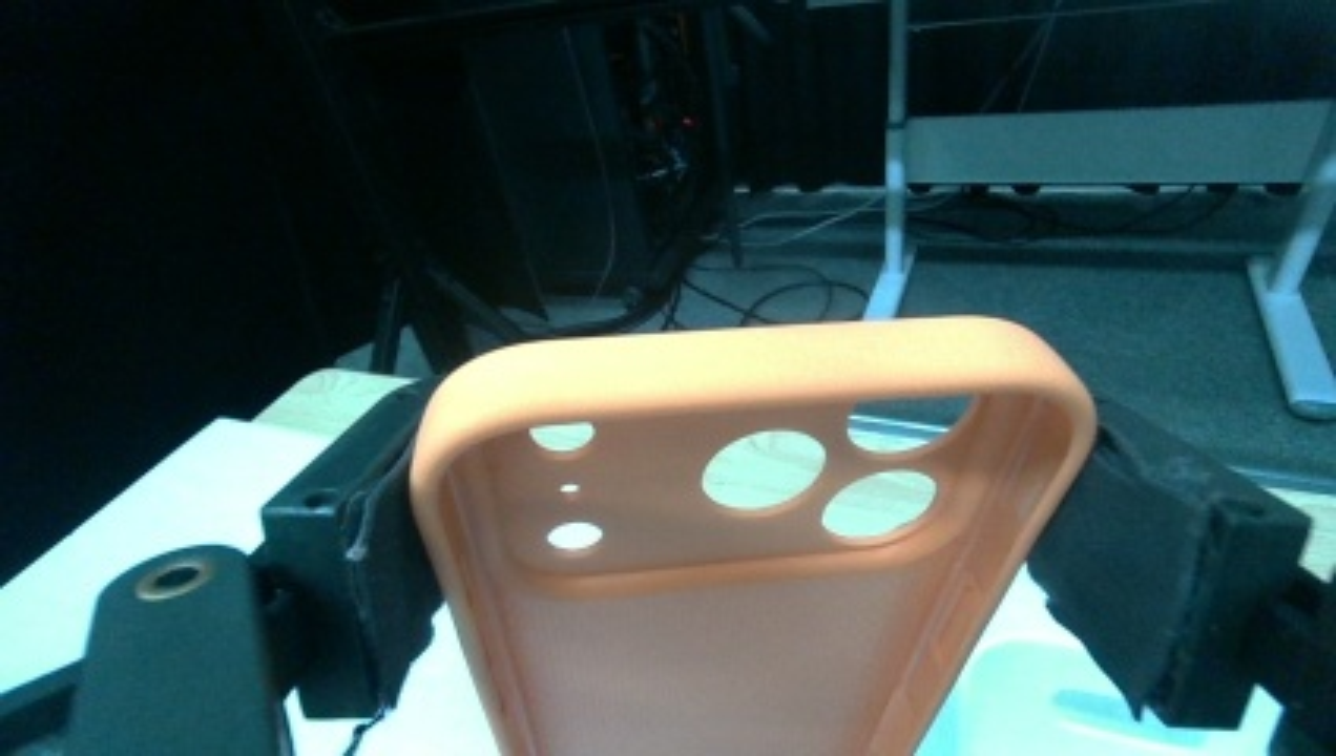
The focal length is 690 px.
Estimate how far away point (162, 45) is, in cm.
106.5
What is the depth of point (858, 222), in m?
1.966
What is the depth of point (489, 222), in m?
1.447
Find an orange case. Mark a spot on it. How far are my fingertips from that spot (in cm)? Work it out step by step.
Where the fingertips would meet: pixel (720, 416), depth ~ 11.2 cm
Orange case: pixel (729, 634), depth ~ 9.5 cm
Forward = object depth - fingertip depth = 9.5 - 11.2 = -1.7 cm
Right of the fingertips ~ 0.0 cm
Down from the fingertips ~ 2.9 cm
Total distance = sqrt(forward**2 + right**2 + down**2) = sqrt((-1.7)**2 + 0.0**2 + 2.9**2) = 3.4 cm
